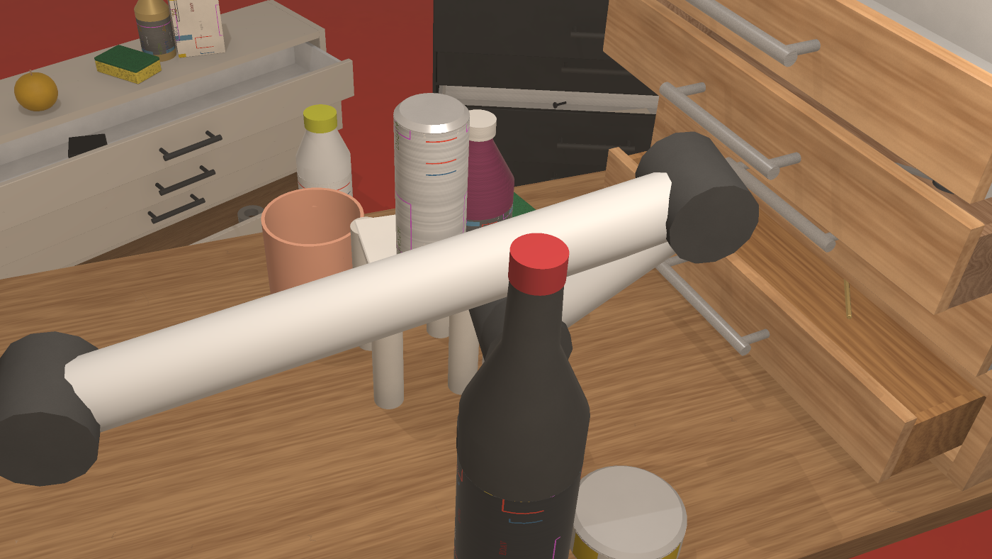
1. So how far away from us is the bottle at (523,422) in this picture, in cm? Round it. Don't use digits.
fifty-three centimetres
2. Which object has the greater depth, the surface at (282,189) or the surface at (917,323)?
the surface at (282,189)
3. How far away does the surface at (679,118) sit from the point where this was shot, in cm? Round it. Don't use digits.
ninety-seven centimetres
4. Would the surface at (96,70) be farther from the viewpoint than the can at (627,516)?
yes
5. So how far away from us is the surface at (912,170) in this picture, in cm? Round it. Don't use digits.
seventy-six centimetres
